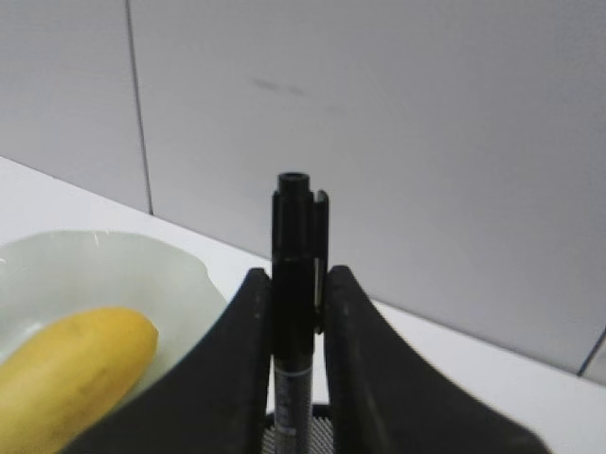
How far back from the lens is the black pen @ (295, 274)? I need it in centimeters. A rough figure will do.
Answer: 11 centimeters
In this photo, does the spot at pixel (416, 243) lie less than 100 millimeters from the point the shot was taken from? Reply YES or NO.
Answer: NO
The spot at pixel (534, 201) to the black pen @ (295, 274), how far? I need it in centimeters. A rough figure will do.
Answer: 23 centimeters
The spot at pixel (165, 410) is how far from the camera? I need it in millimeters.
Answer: 64 millimeters
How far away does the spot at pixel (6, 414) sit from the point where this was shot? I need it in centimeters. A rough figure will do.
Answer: 22 centimeters
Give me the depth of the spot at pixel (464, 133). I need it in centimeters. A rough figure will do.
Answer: 29 centimeters
